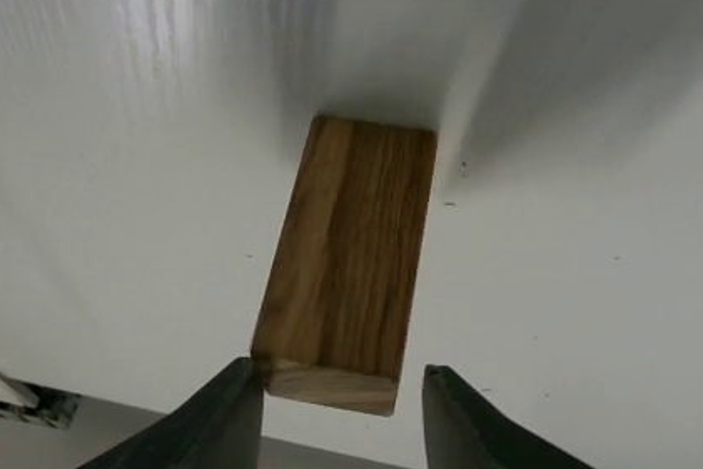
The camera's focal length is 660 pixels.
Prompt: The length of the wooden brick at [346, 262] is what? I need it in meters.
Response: 0.062 m

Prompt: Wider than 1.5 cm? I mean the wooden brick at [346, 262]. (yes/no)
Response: yes

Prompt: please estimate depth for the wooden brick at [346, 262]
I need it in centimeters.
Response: 13.3 cm

